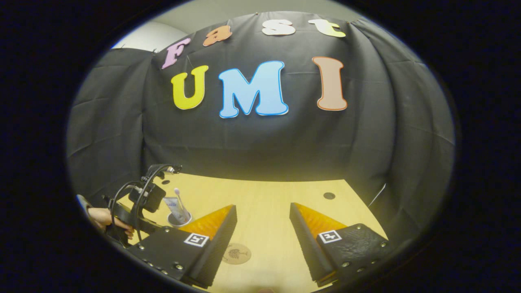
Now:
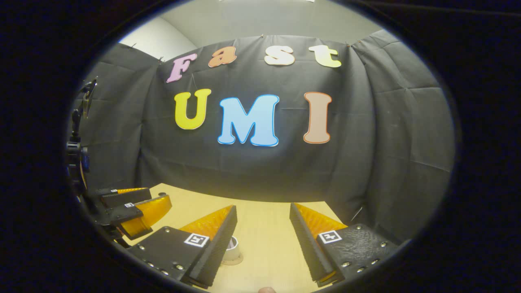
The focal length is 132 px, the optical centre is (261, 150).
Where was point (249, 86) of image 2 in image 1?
[249, 56]
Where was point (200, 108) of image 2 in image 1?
[198, 85]
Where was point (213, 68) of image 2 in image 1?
[209, 46]
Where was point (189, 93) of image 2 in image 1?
[185, 73]
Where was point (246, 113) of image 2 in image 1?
[249, 81]
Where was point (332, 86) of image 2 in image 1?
[340, 53]
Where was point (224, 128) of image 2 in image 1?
[226, 101]
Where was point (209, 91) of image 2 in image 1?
[206, 67]
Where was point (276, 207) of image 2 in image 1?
[291, 188]
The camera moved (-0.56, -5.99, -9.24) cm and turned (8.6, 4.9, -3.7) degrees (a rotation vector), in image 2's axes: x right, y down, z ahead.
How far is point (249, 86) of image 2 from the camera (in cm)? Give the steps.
Match in image 1: (249, 56)
Lens distortion: too large to triangulate
Depth ≈ 66.9 cm
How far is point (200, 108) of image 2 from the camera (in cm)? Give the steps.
Match in image 1: (198, 85)
Lens distortion: too large to triangulate
Depth ≈ 74.5 cm
